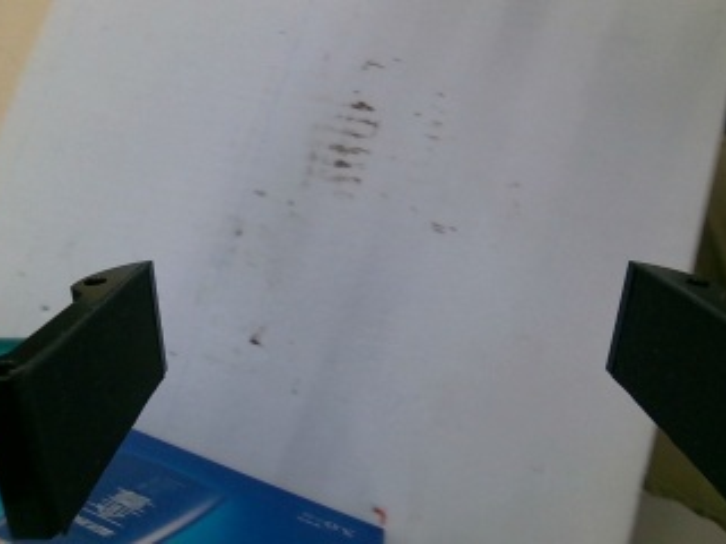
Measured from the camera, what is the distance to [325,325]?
328mm

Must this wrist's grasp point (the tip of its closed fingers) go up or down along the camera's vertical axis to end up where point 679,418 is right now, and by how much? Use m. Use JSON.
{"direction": "down", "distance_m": 0.018}

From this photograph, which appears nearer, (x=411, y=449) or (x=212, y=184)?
(x=411, y=449)

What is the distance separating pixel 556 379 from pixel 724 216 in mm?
276

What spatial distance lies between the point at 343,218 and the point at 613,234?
0.18 m

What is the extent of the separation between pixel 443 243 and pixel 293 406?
0.480 ft

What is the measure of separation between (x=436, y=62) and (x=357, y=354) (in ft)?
0.71

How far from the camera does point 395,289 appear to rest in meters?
0.33

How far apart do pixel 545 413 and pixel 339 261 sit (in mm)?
164

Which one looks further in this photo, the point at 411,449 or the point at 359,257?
the point at 359,257

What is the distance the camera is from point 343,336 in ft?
1.07

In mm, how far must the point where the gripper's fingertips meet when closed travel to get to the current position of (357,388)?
218

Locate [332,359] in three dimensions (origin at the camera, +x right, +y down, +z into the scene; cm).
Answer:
(-2.0, 5.7, 32.4)

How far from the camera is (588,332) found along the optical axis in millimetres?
321

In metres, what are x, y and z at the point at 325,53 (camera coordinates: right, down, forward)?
(-0.028, -0.161, 0.360)

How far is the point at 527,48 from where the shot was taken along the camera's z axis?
35.4 cm

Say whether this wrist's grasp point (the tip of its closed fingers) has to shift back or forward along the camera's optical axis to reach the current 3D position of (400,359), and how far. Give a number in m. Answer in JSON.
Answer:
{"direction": "forward", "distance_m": 0.208}

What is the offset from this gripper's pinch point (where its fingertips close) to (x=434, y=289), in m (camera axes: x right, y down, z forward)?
(0.042, 0.004, 0.215)

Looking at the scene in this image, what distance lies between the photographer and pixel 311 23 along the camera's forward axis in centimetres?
36.5

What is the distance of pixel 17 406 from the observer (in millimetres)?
60

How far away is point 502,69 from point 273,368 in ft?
0.86

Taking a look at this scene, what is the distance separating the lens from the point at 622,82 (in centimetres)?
34.7

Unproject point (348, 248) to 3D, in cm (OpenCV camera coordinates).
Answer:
(-1.0, -1.6, 33.5)

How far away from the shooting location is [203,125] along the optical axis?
35.4 centimetres
